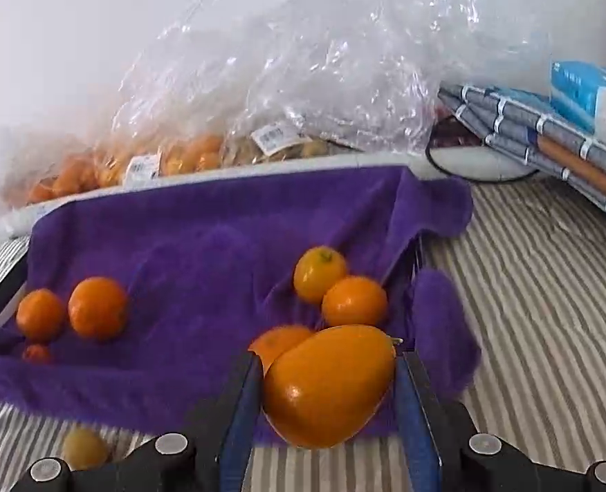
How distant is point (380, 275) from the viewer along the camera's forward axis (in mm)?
247

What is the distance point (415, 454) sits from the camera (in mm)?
86

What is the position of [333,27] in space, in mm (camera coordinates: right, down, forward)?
(29, -220, 388)

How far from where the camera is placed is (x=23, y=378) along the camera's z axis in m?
0.210

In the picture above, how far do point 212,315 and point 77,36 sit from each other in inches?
17.65

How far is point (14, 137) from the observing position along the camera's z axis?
413 mm

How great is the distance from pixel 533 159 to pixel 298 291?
21.7 centimetres

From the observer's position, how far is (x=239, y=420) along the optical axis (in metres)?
0.091

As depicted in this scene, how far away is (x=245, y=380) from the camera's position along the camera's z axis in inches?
4.10

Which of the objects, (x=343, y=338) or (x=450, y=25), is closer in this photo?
(x=343, y=338)

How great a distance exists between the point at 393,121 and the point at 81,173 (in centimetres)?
38.9

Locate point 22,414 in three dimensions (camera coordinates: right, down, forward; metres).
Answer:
(-0.188, 0.110, 0.222)

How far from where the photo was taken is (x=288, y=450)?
0.186 metres

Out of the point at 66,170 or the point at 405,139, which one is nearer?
the point at 405,139

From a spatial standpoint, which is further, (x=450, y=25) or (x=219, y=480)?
(x=450, y=25)

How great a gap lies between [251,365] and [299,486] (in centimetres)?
9.6

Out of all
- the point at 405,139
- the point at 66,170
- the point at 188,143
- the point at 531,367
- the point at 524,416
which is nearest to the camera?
the point at 524,416

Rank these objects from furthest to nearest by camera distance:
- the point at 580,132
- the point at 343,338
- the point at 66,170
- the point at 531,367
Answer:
the point at 66,170 → the point at 580,132 → the point at 531,367 → the point at 343,338

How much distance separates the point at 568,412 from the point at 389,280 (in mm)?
127

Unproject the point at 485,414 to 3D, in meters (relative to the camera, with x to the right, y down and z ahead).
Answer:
(0.087, 0.081, 0.180)

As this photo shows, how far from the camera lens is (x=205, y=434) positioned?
0.082 m

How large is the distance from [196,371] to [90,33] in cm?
47.1

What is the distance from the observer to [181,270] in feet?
1.034
